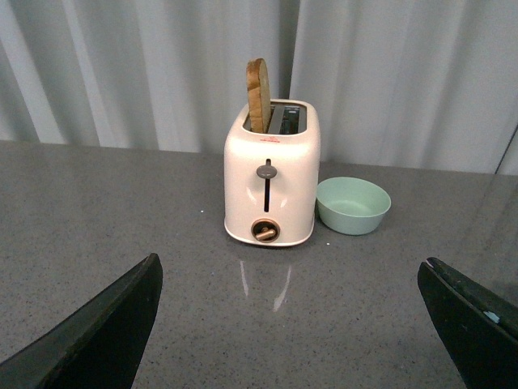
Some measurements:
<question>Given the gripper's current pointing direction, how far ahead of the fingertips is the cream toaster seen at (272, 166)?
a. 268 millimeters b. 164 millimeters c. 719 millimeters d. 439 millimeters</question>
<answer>a. 268 millimeters</answer>
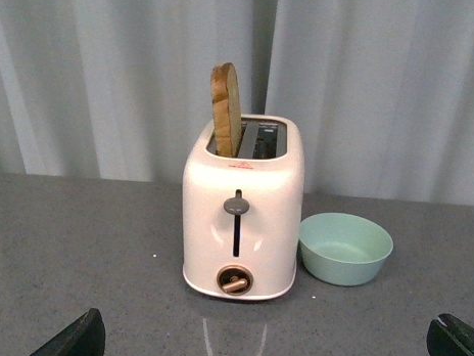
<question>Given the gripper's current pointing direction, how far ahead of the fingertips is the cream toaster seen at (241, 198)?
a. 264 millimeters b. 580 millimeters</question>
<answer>a. 264 millimeters</answer>
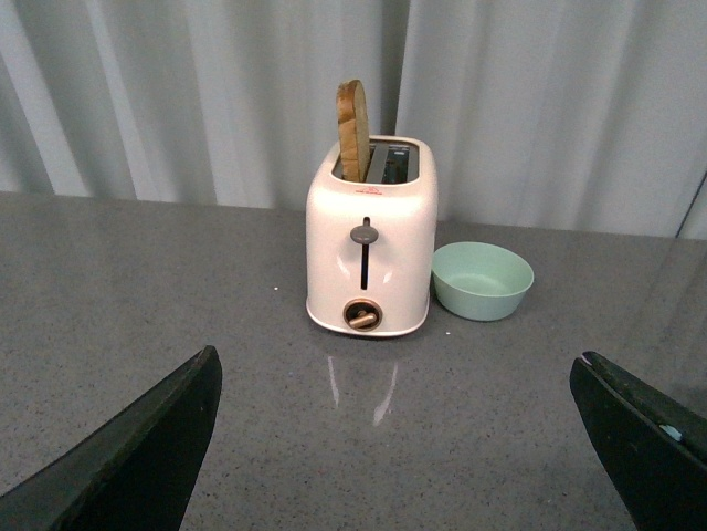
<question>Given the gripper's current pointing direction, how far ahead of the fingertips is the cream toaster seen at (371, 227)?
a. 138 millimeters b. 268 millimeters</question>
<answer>b. 268 millimeters</answer>
